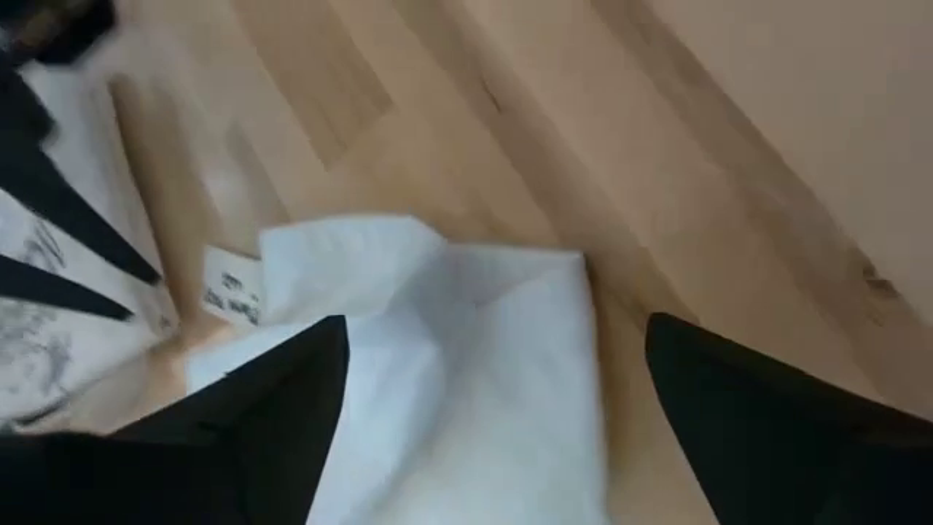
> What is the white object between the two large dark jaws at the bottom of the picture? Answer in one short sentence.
It is a piece of white fabric with a fold in it.
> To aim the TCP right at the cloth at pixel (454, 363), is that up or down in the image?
down
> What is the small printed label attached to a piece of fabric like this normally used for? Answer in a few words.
Giving product or care information
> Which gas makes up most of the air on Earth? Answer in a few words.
Nitrogen
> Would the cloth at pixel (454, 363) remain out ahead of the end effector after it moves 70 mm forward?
No
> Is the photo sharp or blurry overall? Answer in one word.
Blurry
